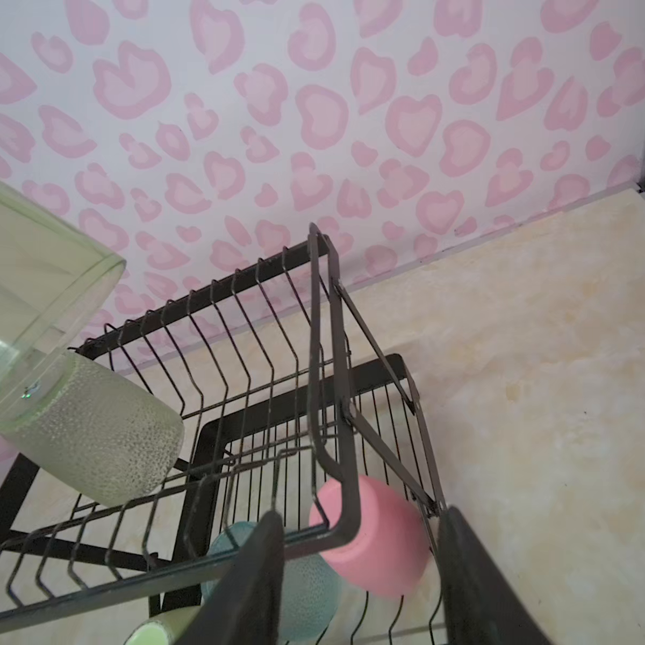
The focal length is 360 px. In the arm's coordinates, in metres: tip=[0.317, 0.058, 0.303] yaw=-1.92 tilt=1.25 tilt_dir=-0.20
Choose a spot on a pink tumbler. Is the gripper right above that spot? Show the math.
Pink tumbler: pixel (382, 560)
Where the gripper would land: (502, 629)
Error right in the image ~ -0.062 m
Error up in the image ~ 0.033 m
Image right, in the arm's axes = (cos(yaw), sin(yaw)) = (cos(-1.92), sin(-1.92)) = (-0.342, -0.940)
Image up, in the arm's axes = (-sin(yaw), cos(yaw)) = (0.940, -0.342)
Move = error right * image right + error up * image up = -0.062 * (-0.342, -0.940) + 0.033 * (0.940, -0.342) = (0.052, 0.047) m
Goal = tip + move = (0.317, 0.058) + (0.052, 0.047) = (0.369, 0.105) m
Length of the move = sqrt(0.052**2 + 0.047**2) = 0.070 m
Lined up (within 0.02 m)? 0.070 >= 0.02, so no
